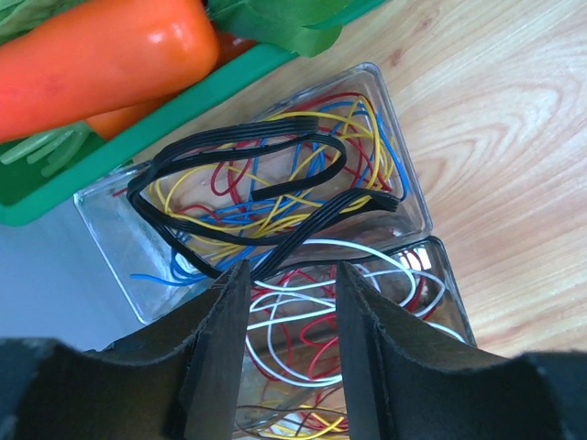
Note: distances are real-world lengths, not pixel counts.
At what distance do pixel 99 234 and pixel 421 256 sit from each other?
172 mm

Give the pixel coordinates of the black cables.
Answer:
(322, 218)

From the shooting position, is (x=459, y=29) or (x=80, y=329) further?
(x=80, y=329)

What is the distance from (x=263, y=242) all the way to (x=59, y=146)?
133 millimetres

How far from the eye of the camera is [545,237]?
23.5 cm

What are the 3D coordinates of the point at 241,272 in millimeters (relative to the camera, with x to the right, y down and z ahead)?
(-17, 17, 128)

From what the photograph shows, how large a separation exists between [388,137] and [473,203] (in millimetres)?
66

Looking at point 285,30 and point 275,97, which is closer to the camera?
point 285,30

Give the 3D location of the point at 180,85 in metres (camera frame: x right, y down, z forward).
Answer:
(-0.049, -0.058, 0.173)

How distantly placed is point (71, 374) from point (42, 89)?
0.17m

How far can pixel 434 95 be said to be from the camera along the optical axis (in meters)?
0.22

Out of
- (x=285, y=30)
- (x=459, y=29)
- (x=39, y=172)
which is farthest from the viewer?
(x=39, y=172)

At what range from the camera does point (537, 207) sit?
231 mm

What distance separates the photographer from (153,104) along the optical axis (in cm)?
18.9

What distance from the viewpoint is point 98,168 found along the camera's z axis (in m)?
0.20

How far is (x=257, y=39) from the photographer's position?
162 mm

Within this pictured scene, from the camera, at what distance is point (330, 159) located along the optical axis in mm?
232

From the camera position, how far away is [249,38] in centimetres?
17.3

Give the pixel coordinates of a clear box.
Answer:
[116, 243]
